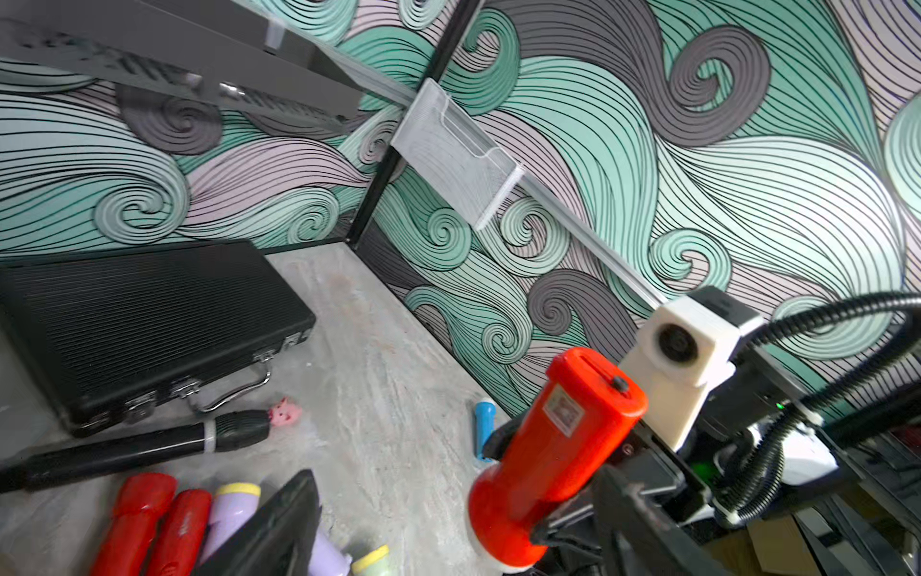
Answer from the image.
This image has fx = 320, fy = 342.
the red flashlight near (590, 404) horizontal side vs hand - right
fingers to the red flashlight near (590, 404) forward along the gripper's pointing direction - 1.3 in
